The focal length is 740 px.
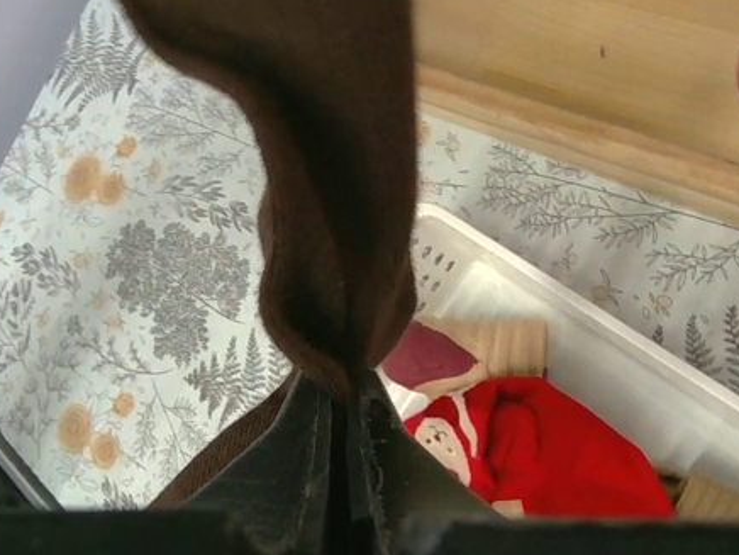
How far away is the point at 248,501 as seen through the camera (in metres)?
0.079

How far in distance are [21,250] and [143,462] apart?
0.255 m

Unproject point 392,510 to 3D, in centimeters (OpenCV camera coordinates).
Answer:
(0.2, 2.4, 7.7)

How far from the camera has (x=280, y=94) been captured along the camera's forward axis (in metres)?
0.117

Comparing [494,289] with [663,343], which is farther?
[494,289]

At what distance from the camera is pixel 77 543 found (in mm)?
32

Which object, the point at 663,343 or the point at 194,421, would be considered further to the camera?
the point at 194,421

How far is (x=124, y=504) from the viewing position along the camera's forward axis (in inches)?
21.47

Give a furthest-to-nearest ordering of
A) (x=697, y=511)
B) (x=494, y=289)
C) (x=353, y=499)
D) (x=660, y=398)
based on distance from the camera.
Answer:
(x=494, y=289), (x=660, y=398), (x=697, y=511), (x=353, y=499)

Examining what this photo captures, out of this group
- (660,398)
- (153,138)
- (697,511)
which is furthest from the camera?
(153,138)

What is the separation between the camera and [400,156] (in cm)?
12.4

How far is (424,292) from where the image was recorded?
1.454 ft

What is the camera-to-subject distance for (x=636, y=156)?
1.240ft

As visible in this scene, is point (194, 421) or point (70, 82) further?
point (70, 82)

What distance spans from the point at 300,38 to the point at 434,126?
1.274 ft

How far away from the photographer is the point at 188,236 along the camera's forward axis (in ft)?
1.880

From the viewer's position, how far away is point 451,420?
402 mm

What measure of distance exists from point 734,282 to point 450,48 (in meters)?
0.233

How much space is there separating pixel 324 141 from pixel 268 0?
0.023 meters

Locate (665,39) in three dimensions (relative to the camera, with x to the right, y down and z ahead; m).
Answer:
(0.170, -0.137, 0.429)

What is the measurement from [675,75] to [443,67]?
0.480ft

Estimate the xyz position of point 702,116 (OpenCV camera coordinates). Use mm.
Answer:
(183, -89, 410)

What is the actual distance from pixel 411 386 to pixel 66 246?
1.227ft
